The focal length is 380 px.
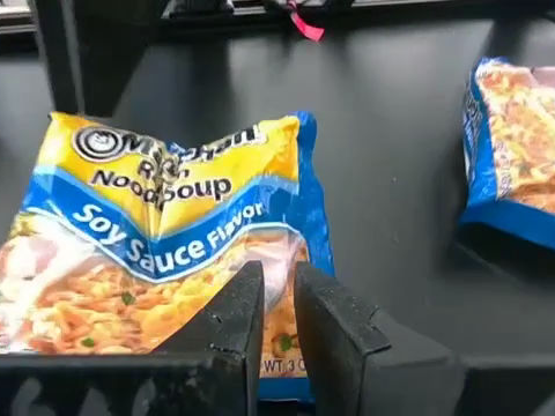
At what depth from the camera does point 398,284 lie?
0.526 feet

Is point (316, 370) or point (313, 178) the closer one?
point (316, 370)

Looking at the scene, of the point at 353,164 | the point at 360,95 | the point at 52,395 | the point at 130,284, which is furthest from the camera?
the point at 360,95

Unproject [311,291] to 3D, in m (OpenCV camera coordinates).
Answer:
(0.007, 0.019, 0.086)

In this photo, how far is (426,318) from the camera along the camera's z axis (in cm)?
14.9

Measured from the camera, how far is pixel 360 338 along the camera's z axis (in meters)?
0.06

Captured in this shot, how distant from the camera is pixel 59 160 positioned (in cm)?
13.8

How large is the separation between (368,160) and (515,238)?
0.271ft

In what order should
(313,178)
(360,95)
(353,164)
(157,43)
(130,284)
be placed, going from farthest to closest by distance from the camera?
(157,43) > (360,95) > (353,164) > (313,178) > (130,284)

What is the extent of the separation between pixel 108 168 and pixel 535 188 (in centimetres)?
17.3

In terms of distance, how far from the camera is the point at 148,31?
0.13 metres

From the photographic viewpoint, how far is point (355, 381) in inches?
2.50

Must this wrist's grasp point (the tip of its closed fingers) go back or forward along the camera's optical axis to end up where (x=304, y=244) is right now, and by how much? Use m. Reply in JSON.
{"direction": "forward", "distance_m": 0.021}

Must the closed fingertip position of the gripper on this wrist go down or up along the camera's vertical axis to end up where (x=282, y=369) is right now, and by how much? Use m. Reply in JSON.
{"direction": "down", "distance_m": 0.027}

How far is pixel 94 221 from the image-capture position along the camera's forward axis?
12.7 cm

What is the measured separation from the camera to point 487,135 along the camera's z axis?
0.18 metres

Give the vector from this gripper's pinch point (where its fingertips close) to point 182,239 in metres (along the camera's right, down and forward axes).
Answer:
(-0.035, -0.009, 0.023)

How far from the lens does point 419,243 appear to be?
178mm

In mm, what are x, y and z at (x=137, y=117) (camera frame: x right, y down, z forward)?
(-99, -64, 256)

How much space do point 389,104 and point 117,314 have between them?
232 mm

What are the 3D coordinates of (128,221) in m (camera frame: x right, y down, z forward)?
(-0.054, 0.005, 0.131)

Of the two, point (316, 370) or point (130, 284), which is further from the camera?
point (130, 284)

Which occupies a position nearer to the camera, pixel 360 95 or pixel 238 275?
pixel 238 275

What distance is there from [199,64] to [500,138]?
24.0 centimetres

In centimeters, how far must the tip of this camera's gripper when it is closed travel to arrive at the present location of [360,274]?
6.5

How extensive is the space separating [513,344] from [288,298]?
0.09 m
